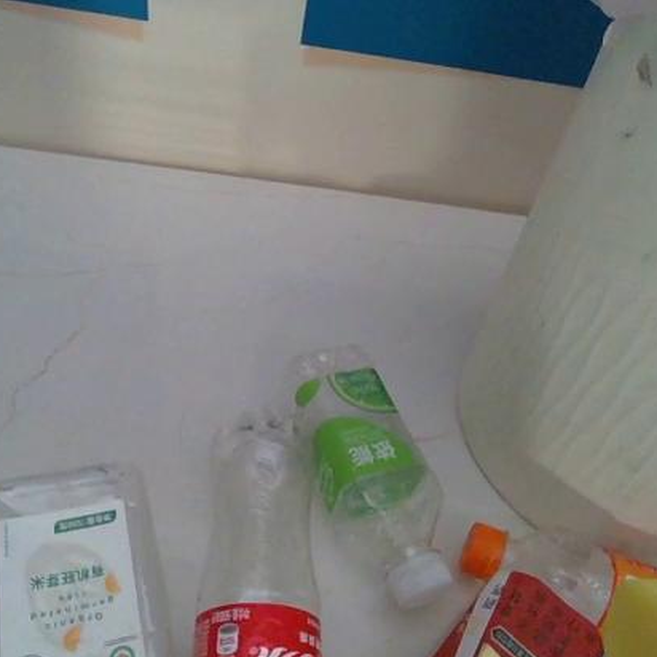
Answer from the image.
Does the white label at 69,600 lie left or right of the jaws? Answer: left
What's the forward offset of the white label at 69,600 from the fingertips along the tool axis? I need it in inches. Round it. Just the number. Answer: 6
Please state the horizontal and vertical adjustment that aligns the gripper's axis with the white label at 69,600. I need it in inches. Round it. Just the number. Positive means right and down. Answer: -4, 6
